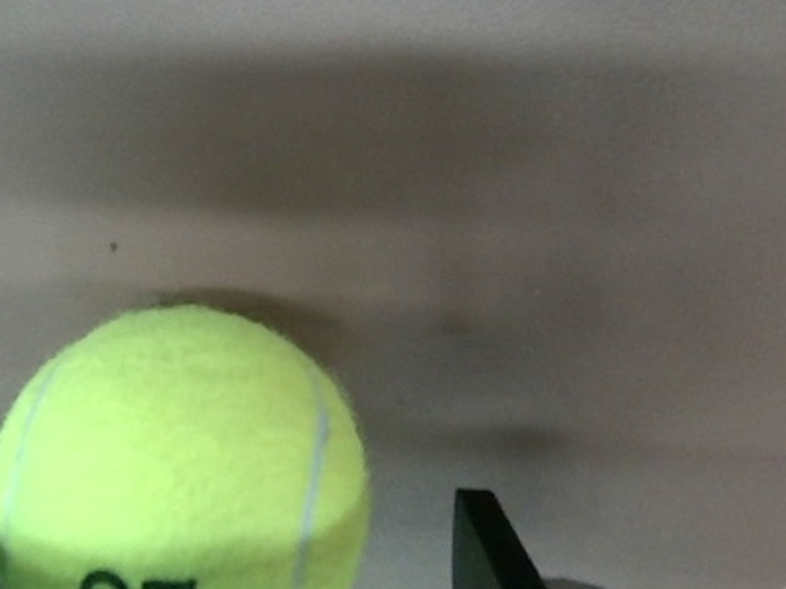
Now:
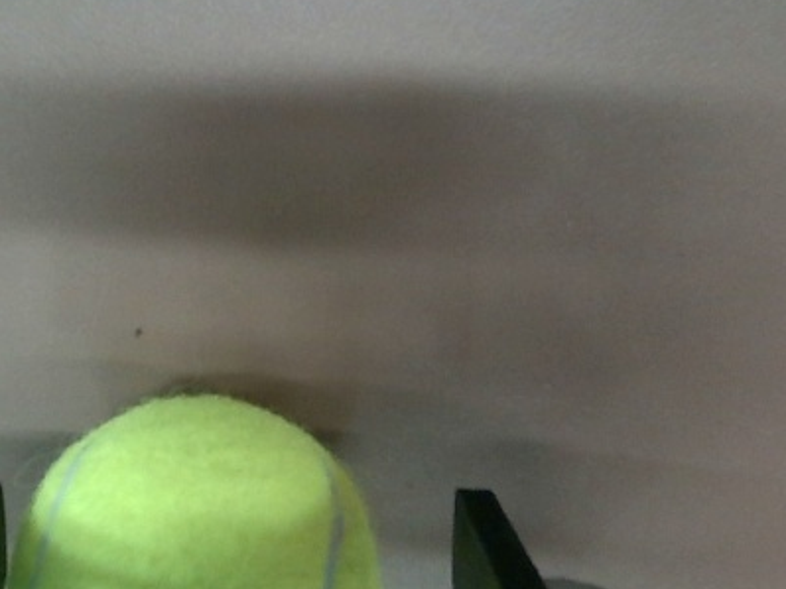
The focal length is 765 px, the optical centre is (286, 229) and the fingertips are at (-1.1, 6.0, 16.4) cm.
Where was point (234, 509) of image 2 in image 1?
[213, 411]
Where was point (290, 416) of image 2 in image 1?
[271, 323]
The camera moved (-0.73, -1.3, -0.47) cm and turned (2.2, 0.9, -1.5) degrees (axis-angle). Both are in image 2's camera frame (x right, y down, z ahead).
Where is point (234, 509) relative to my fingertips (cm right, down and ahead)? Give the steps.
Match in image 1: (213, 411)
Lens distortion: small
Corrected for the turn = (213, 411) rotated by (-2.2, -0.9, 1.5) degrees = (195, 441)
Disparity in y = 441 - 509 = -68 px
Pixels from centre = 441 - 229 = 212 px
Depth = (focal length * move down - pixels from centre * move ahead) / disparity = (765 * (-1.3) - 212 * (-0.47)) / (-68) = (-994.5 - (-99.64)) / (-68) = -894.86 / (-68) = 13.2 cm
Right of the camera = (x - centre x) * depth / focal length = (234 - 286) * 13.2 / 765 = -0.9 cm
Down from the camera = (y - centre y) * depth / focal length = (509 - 229) * 13.2 / 765 = 4.8 cm
From the fingertips = (right, down, depth) - fingertips = (-0.9, 4.8, 13.2) - (-1.1, 6.0, 16.4) = (0.2, -1.2, -3.2) cm
Between the fingers? maybe
